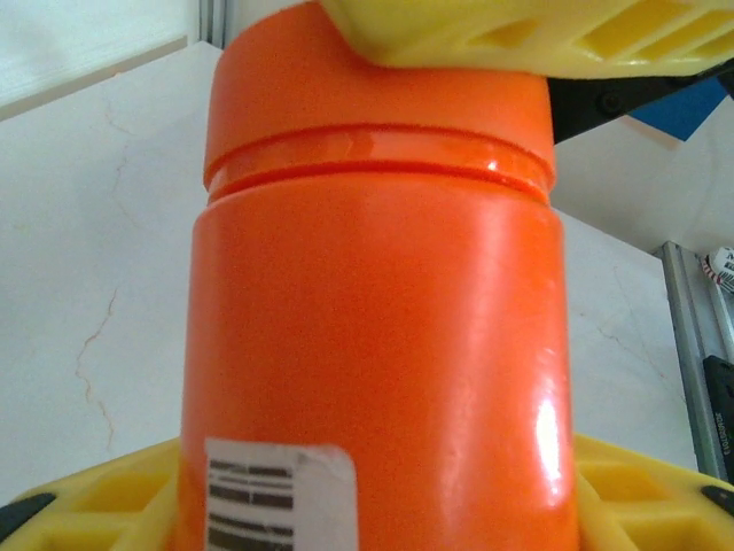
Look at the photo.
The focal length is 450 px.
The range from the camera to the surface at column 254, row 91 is 2.3 inches.
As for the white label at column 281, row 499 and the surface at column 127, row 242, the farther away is the surface at column 127, row 242.
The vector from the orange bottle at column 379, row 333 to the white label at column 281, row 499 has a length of 0.9 inches.
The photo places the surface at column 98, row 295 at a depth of 13.1 inches.
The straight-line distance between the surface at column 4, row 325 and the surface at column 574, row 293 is 20.1 inches.
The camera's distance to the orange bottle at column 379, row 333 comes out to 2.0 inches.
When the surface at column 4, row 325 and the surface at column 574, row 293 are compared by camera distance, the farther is the surface at column 574, row 293.
